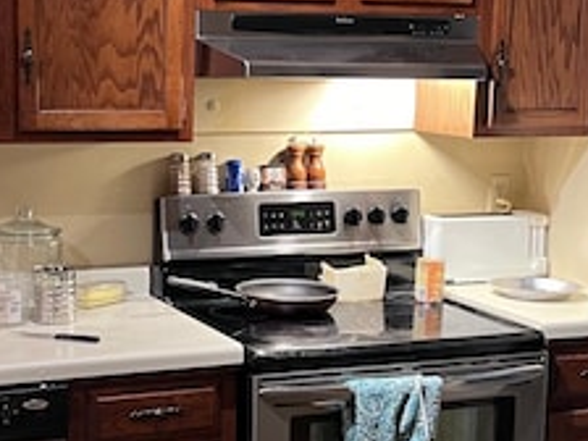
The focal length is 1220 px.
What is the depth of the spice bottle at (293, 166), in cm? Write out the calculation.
Endpoints: (292, 138), (297, 189)
Real size: about 14.3 cm
Size in the image = sqrt((297 - 292)^2 + (189 - 138)^2) = 51 px
Distance from the camera = focal length * real size / size in the image = 1220 * 14.3 / 51 = 342.1 cm
